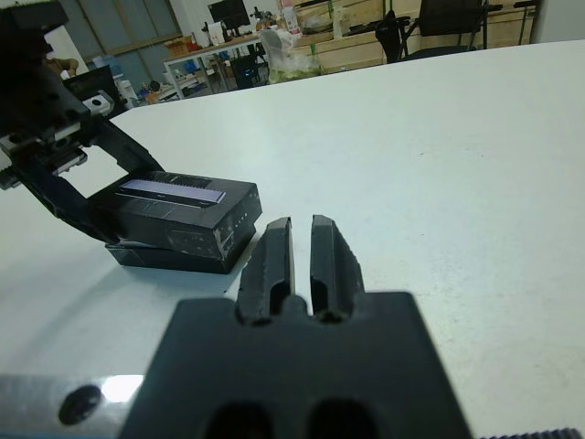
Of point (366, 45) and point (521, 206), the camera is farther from point (366, 45).
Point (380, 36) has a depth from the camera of 185 centimeters.
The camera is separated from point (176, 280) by 20 centimeters.
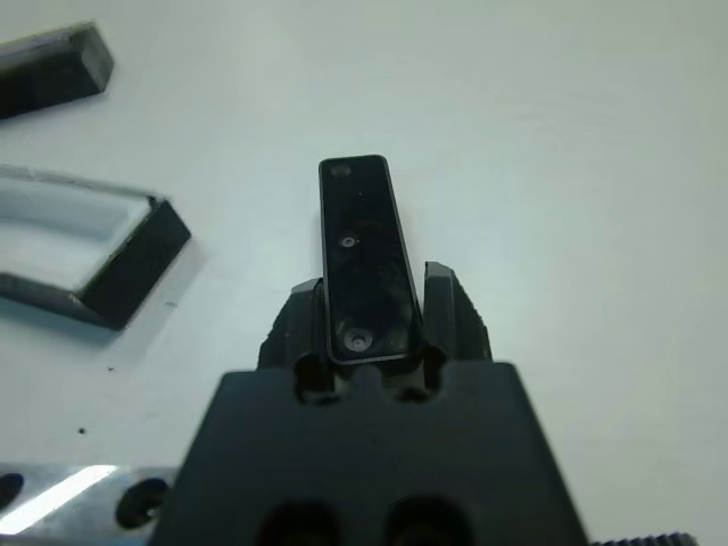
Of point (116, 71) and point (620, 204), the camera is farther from point (116, 71).
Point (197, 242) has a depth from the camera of 15 centimeters.
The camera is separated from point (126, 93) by 22 centimeters.
